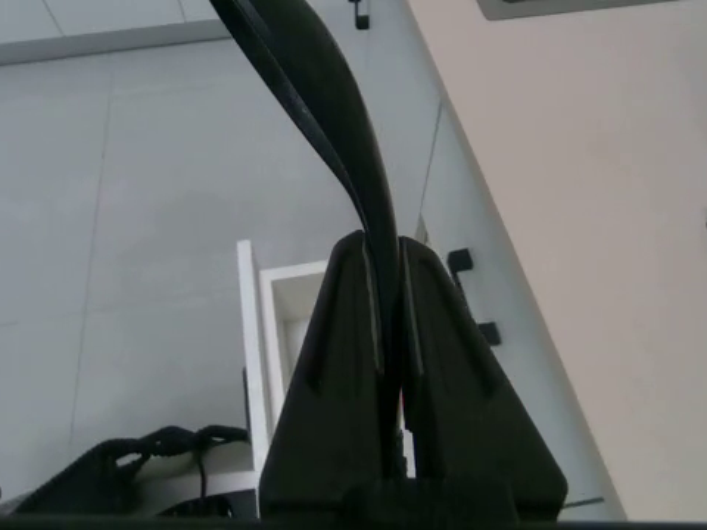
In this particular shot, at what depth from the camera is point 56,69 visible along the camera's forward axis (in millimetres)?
1633

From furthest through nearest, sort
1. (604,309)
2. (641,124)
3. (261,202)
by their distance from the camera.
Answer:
(261,202) > (641,124) > (604,309)

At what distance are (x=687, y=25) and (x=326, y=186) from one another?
37.54 inches

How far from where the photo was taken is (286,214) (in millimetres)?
1302

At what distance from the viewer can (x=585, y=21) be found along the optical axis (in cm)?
48.0

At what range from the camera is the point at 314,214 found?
1.297 metres

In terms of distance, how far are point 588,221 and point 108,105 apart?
1.611 m

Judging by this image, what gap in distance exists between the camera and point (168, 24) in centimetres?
153.9

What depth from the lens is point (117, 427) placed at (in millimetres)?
1064

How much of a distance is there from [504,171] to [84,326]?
115.0cm

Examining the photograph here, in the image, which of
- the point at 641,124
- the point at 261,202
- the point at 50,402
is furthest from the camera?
the point at 261,202

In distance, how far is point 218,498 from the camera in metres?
0.789

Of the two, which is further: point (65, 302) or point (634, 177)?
point (65, 302)

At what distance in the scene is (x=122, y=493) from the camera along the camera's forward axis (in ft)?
2.521

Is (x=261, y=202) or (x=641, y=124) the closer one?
(x=641, y=124)

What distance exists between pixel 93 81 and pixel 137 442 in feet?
4.329

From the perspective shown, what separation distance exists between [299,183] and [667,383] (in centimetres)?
115.3

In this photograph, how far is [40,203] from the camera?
136.6 cm

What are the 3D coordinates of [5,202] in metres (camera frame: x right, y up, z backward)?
(-1.018, 0.183, -1.375)

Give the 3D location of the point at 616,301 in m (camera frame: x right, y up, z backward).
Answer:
(0.175, -0.024, -0.320)

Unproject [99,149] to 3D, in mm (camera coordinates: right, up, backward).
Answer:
(-779, 355, -1451)

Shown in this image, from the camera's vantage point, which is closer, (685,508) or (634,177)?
(685,508)

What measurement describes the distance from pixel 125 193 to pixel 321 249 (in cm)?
60.9
